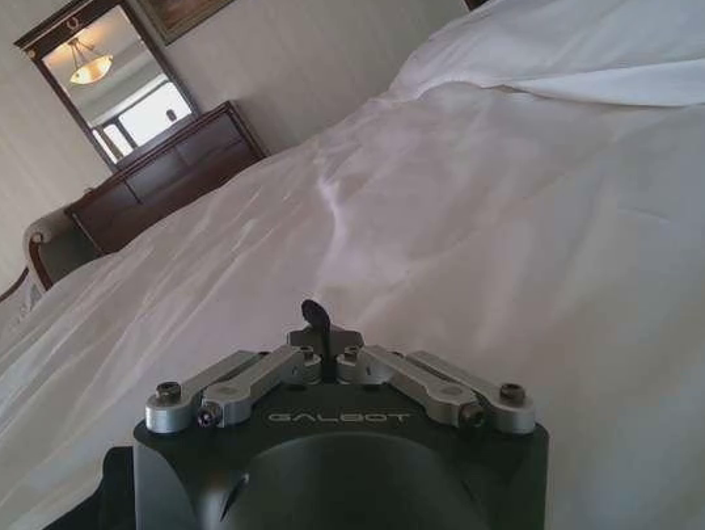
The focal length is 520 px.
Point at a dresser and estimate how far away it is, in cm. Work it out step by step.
Position in the image: (214, 146)
Opposite edges: (82, 231), (244, 124)
Size in pixels = sqrt((244 - 82)^2 + (231 - 124)^2) = 194 px
True size: about 111.8 cm
Depth = focal length * true size / size in pixels = 520 * 111.8 / 194 = 299.7 cm
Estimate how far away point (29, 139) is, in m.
3.272
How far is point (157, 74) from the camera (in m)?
3.192
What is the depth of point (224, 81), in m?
3.237
